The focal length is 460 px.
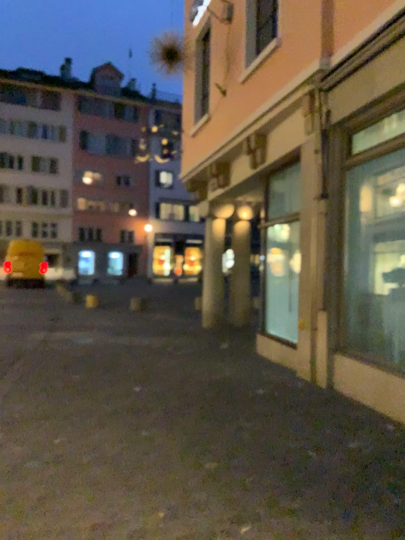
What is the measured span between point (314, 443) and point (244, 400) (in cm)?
120

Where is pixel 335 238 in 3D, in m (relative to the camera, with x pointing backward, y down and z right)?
(-4.94, -0.28, 1.45)

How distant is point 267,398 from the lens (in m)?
4.57

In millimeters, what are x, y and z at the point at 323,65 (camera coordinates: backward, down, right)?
(-4855, -2114, 1288)

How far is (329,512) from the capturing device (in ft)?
8.00

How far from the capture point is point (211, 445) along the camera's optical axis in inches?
133

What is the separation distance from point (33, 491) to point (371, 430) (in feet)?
8.27

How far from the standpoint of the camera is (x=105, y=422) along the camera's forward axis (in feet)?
12.8

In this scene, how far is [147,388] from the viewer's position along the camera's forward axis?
500 centimetres

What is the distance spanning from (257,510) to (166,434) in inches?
50.0

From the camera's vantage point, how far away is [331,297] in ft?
16.2

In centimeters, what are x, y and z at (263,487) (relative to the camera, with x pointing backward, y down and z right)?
(-272, 133, 37)

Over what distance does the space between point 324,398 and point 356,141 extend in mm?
2652

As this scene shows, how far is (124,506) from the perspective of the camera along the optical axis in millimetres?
2510

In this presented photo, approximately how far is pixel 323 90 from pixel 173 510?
4.35 metres

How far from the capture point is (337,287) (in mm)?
4926

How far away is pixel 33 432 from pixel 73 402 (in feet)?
2.60

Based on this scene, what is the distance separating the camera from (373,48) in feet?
13.3
